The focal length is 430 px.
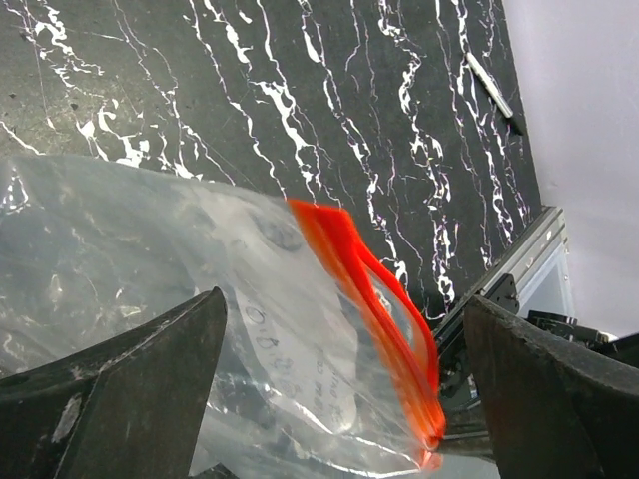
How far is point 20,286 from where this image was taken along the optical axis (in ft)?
0.856

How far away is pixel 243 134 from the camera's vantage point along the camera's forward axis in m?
0.341

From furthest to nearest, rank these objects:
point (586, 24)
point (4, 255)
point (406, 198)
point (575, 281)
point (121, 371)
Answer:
point (575, 281), point (586, 24), point (406, 198), point (4, 255), point (121, 371)

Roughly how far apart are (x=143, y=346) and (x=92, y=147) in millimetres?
226

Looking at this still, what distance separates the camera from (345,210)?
0.412 meters

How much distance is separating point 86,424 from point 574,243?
79.3cm

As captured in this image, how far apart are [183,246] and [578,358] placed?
0.903 feet

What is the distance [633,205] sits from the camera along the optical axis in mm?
605

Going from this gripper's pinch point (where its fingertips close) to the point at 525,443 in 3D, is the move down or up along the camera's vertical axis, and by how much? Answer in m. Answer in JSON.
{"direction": "down", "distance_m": 0.025}

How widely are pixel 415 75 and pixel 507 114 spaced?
0.193 metres

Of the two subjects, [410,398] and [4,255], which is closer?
[410,398]

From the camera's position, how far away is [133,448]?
0.089 m

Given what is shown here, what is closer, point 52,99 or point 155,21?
point 52,99

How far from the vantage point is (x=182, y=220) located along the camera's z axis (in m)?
0.311

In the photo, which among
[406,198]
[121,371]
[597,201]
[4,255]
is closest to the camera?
[121,371]

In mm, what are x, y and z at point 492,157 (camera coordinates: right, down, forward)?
(235, -111, 569)

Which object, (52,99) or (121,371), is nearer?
(121,371)

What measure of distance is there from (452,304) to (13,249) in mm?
448

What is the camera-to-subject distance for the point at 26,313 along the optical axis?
26.3 centimetres

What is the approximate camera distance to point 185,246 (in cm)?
31.4

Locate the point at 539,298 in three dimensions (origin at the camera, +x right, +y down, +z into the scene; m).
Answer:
(0.365, 0.098, 0.688)

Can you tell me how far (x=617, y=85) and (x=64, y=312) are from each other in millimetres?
664

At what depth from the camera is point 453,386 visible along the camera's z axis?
1.766ft

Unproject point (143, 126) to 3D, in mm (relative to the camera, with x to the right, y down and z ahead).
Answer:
(-117, -76, 296)

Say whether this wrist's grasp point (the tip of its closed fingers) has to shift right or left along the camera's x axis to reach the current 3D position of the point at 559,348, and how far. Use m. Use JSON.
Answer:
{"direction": "right", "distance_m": 0.043}

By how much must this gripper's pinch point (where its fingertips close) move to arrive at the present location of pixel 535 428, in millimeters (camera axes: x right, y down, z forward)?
(37, 19, -63)

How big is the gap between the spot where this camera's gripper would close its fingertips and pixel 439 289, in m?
0.394
